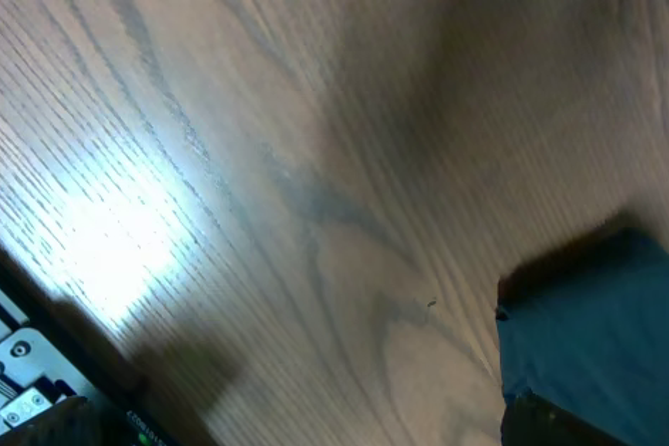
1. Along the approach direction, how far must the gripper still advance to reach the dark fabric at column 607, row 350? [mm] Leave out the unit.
174
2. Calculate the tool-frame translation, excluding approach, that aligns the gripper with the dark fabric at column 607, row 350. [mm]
right by 201; down by 117
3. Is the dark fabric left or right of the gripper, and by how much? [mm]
right by 201
